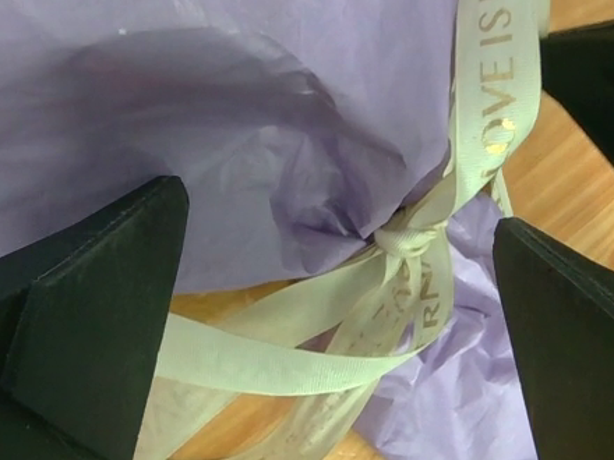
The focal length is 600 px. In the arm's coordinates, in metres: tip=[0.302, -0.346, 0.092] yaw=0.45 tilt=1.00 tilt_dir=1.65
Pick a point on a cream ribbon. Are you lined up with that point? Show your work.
Cream ribbon: pixel (387, 294)
Going straight down, the gripper lands at: (302, 217)
Offset right in the image ≈ 0.032 m
Offset up in the image ≈ -0.026 m
Image right, in the arm's axes = (cos(yaw), sin(yaw)) = (cos(0.45), sin(0.45)) = (0.900, 0.435)
Image up, in the arm's axes = (-sin(yaw), cos(yaw)) = (-0.435, 0.900)
Move = offset right × image right + offset up × image up = 0.032 × (0.900, 0.435) + (-0.026) × (-0.435, 0.900) = (0.040, -0.009) m
Goal = tip + move = (0.302, -0.346) + (0.040, -0.009) = (0.342, -0.355) m
Distance to move = √(0.040² + (-0.009)²) = 0.041 m
Lined up (within 0.02 m)? 0.041 ≥ 0.02, so no
